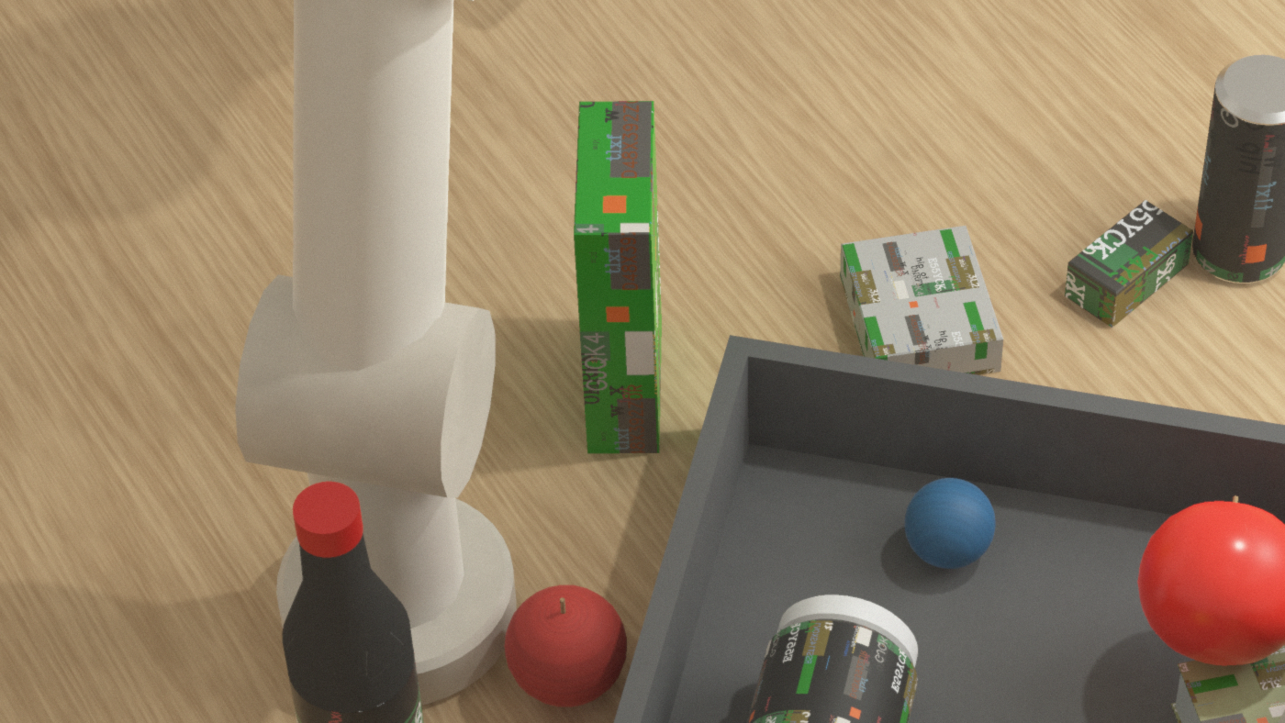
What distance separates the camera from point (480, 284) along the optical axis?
6.114 feet

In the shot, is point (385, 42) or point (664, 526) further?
point (664, 526)

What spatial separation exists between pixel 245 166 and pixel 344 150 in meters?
0.469

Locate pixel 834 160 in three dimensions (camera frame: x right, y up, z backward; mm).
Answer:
(112, 118, -1921)

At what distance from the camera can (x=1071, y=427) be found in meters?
1.703

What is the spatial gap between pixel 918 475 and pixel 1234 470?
170 mm

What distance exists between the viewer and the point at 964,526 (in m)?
1.684

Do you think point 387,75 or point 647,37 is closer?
point 387,75

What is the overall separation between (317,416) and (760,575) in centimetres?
29.6

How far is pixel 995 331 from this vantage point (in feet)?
5.877

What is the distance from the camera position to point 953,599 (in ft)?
5.591

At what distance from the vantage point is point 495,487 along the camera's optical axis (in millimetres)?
1766

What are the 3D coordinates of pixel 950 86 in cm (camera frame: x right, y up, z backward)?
(18.4, 16.4, -195.8)

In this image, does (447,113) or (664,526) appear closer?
(447,113)

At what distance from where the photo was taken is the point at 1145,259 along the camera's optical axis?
1.822 meters

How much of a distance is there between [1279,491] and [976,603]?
0.549ft

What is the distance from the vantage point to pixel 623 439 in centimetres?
176.9
